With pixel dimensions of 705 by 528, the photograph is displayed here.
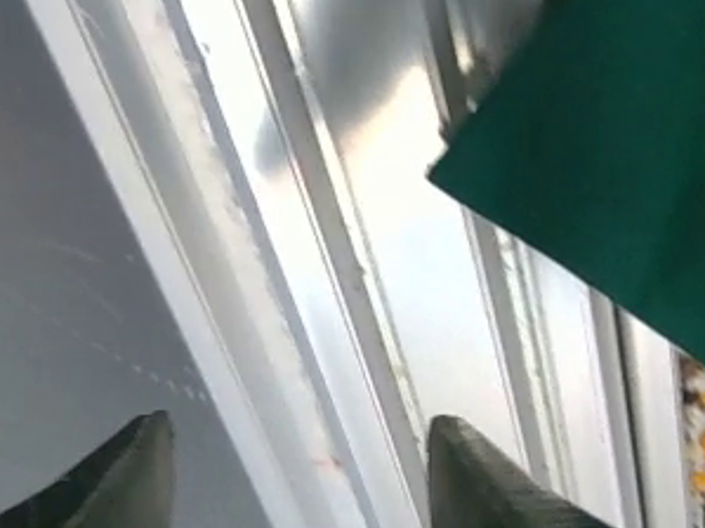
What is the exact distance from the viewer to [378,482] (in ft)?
0.715

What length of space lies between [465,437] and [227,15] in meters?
0.080

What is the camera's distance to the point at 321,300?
0.622 feet

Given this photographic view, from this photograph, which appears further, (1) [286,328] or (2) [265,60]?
(1) [286,328]

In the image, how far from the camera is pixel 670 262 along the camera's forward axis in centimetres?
16.2

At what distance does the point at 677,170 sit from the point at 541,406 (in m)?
0.060

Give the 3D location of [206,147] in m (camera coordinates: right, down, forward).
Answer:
(-0.028, -0.022, 0.175)

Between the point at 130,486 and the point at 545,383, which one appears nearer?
the point at 130,486

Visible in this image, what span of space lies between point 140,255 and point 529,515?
117 mm

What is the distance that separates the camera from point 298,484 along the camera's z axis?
0.226 m

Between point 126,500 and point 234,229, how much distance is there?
0.085m

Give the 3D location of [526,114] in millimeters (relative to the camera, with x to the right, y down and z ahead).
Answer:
(28, -24, 152)

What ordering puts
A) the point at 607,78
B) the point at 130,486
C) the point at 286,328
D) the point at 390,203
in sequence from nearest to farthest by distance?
the point at 130,486
the point at 607,78
the point at 390,203
the point at 286,328

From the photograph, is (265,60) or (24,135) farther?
(24,135)

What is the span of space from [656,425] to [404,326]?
0.054m

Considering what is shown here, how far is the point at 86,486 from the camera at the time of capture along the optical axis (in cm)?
10.6

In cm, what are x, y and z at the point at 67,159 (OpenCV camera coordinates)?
(-5.7, -2.1, 18.5)

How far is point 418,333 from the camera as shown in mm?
188

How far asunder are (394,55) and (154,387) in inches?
4.16

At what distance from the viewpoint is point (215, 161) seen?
0.579 feet

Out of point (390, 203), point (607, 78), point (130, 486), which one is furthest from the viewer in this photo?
point (390, 203)

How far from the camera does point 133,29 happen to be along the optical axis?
164mm

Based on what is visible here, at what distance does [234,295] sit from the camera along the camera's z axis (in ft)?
0.640
